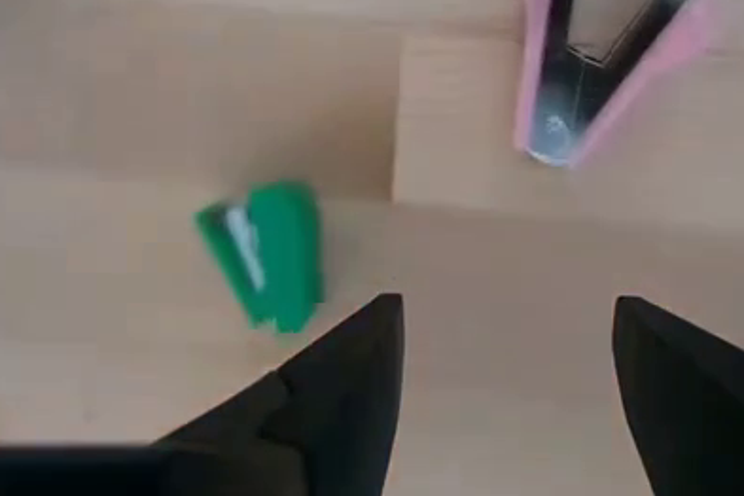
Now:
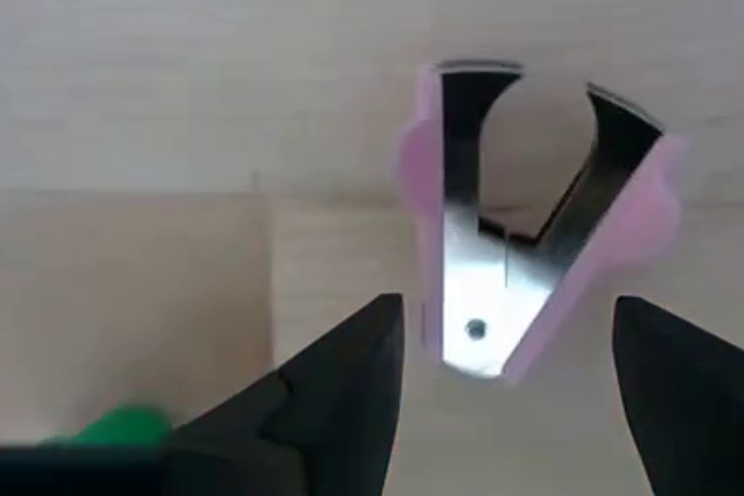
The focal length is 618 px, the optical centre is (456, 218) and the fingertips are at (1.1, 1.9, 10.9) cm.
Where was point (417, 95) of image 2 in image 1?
out of view
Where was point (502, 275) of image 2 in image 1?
[575, 88]
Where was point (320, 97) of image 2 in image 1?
out of view
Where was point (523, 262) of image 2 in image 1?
[591, 78]
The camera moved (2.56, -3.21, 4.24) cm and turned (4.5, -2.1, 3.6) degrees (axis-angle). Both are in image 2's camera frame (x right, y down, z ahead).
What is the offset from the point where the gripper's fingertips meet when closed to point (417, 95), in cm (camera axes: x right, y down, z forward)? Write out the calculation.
In image 1: out of view, so can't triangulate
Estimated depth ~ 11.4 cm
Right of the camera = (x - centre x) * depth / focal length = (417 - 456) * 11.4 / 618 = -0.7 cm
Down from the camera = (y - centre y) * depth / focal length = (95 - 218) * 11.4 / 618 = -2.3 cm
Offset = (right, down, depth) - fingertips = (-0.7, -2.3, 11.4) - (1.1, 1.9, 10.9) = (-1.8, -4.2, 0.5) cm
Between the fingers? no
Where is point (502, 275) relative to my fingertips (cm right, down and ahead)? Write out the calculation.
In image 1: (575, 88)
Lens distortion: small
Corrected for the turn = (575, 88) rotated by (-4.5, 2.1, -3.6) degrees = (590, 129)
Shift in y = 129 - 275 = -146 px
Pixels from centre = 129 - 218 = -89 px
Depth = (focal length * move down - pixels from centre * move ahead) / shift = (618 * (-3.21) - (-89) * 4.24) / (-146) = (-1983.78 - (-377.36)) / (-146) = -1606.42 / (-146) = 11.0 cm
Right of the camera = (x - centre x) * depth / focal length = (502 - 456) * 11.0 / 618 = 0.8 cm
Down from the camera = (y - centre y) * depth / focal length = (275 - 218) * 11.0 / 618 = 1.0 cm
Offset = (right, down, depth) - fingertips = (0.8, 1.0, 11.0) - (1.1, 1.9, 10.9) = (-0.3, -0.9, 0.1) cm
Between the fingers? yes
